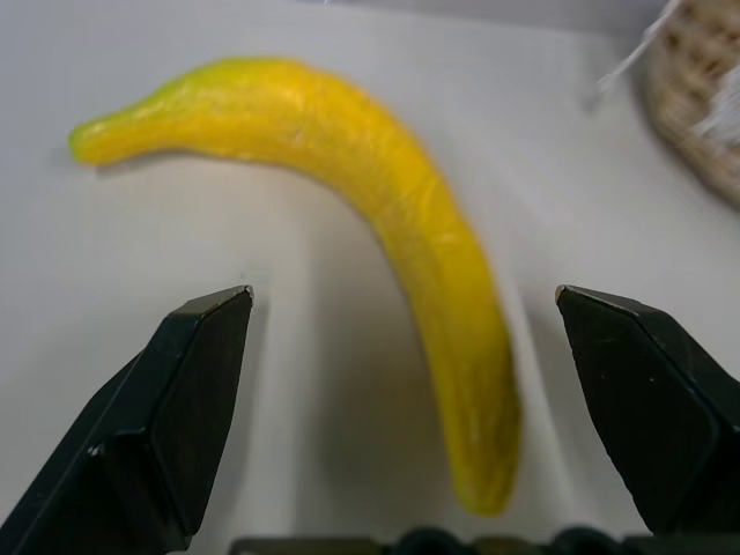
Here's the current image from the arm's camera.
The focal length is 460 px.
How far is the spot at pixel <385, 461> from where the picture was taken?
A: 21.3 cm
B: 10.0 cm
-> B: 10.0 cm
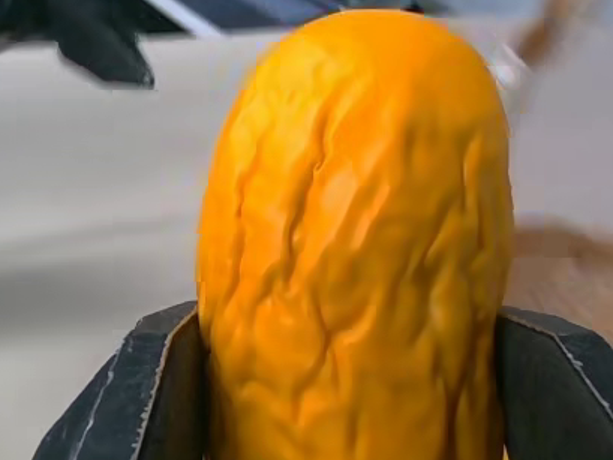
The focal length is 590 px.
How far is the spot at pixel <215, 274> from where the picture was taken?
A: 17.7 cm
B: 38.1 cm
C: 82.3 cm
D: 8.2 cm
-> D: 8.2 cm
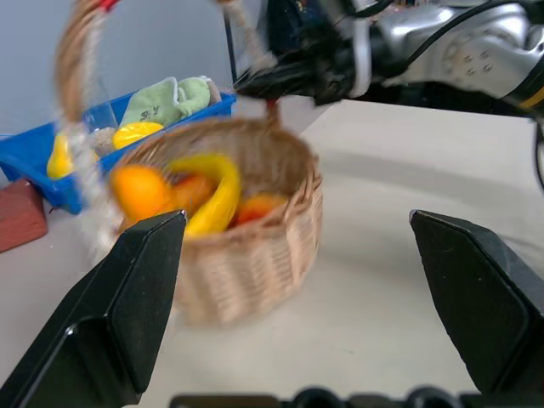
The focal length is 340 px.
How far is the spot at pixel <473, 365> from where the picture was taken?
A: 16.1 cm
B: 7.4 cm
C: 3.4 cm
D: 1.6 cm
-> B: 7.4 cm
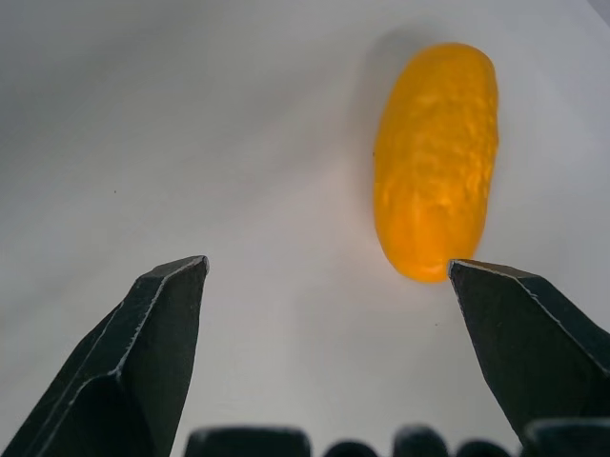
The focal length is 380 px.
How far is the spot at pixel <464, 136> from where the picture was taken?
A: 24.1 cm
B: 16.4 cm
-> B: 16.4 cm
